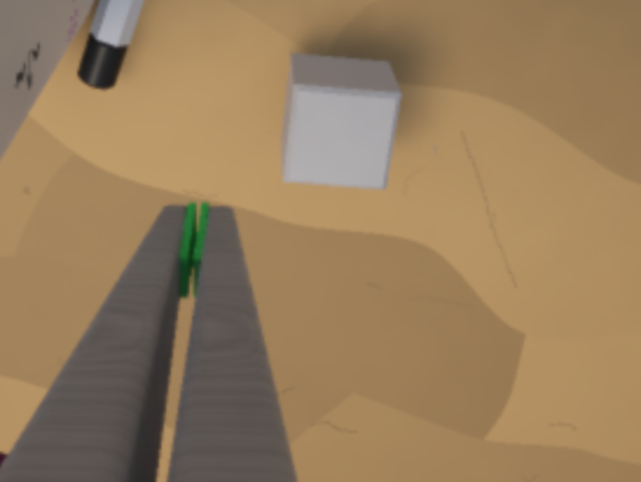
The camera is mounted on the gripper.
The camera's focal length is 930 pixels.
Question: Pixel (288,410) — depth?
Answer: 317 mm

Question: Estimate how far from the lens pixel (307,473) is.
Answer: 330 mm

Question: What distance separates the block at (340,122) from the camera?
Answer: 237 mm

